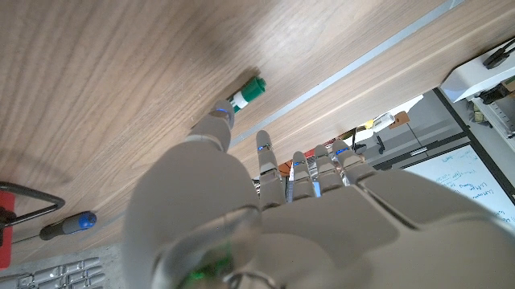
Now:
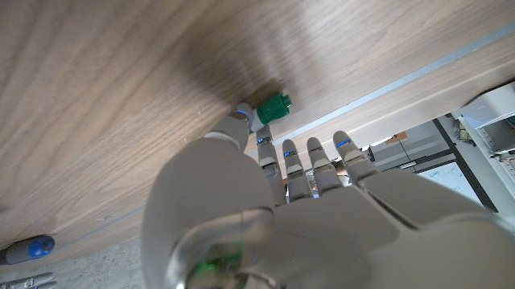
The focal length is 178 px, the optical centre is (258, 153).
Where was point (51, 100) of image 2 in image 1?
[109, 89]
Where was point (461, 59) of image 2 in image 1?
[407, 40]
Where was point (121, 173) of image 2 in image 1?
[147, 149]
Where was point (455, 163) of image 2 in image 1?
[469, 146]
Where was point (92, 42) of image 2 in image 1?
[135, 51]
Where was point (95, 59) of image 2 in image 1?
[135, 61]
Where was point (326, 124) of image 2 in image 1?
[306, 104]
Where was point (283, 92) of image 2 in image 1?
[259, 76]
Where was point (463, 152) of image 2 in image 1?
[477, 134]
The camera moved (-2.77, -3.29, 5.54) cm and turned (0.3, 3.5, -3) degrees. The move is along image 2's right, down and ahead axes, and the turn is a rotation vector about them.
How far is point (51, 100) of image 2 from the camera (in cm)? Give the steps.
In image 1: (109, 89)
Lens distortion: small, but non-square pixels can throw off triangulation
Depth ≈ 9.8 cm
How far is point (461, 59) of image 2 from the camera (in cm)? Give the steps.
In image 1: (407, 40)
Lens distortion: small, but non-square pixels can throw off triangulation
Depth ≈ 18.6 cm
